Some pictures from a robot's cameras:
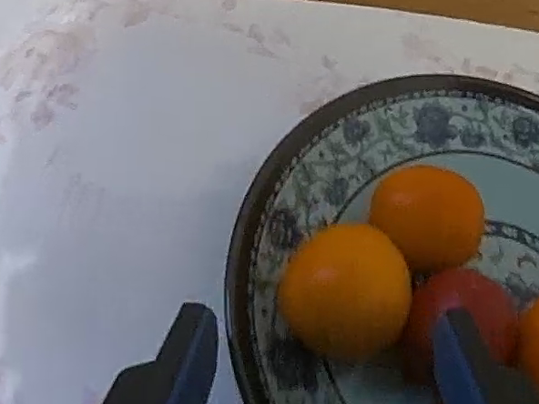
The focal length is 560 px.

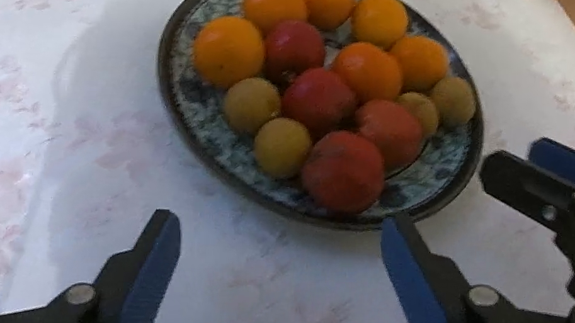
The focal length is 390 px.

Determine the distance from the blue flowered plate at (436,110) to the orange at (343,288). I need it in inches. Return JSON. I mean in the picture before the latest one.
{"value_in": 3.8}

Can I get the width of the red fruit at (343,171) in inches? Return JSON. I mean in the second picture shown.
{"value_in": 1.2}

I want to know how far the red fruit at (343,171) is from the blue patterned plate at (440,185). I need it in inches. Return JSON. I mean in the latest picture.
{"value_in": 2.5}

